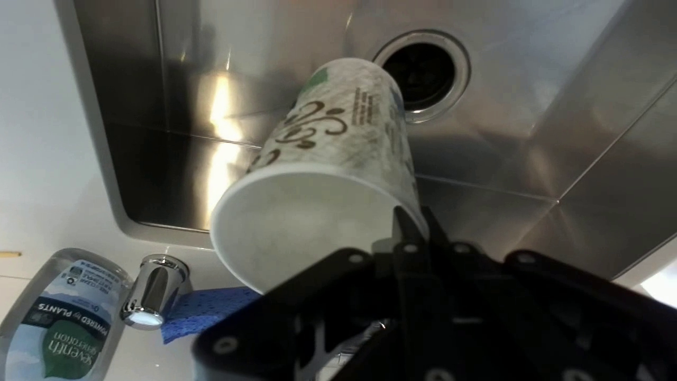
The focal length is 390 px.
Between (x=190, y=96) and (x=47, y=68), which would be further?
(x=190, y=96)

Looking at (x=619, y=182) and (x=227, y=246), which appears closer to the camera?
(x=227, y=246)

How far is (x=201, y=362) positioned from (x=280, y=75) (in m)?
0.404

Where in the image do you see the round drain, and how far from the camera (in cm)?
(423, 73), 45.9 cm

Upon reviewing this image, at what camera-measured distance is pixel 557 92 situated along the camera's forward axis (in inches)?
18.21

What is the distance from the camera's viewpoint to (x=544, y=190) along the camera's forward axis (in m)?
0.577

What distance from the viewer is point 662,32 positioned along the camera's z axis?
408 mm

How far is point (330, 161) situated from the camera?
0.134 m

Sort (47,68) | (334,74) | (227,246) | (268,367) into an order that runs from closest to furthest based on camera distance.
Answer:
(268,367) → (227,246) → (334,74) → (47,68)

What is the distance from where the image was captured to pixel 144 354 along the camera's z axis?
41.9 centimetres

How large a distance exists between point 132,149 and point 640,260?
0.607m

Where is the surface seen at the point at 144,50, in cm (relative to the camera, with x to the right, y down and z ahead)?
(-20.7, -14.9, 40.8)

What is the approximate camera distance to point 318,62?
1.424 feet

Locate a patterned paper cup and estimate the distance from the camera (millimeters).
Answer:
(343, 132), 150 millimeters

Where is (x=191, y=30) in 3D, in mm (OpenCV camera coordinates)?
(-157, -169, 407)

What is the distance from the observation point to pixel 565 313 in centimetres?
11.0

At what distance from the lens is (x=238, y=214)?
6.75 inches

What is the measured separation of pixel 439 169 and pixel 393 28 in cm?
21.4

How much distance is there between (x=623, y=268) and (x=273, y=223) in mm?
464
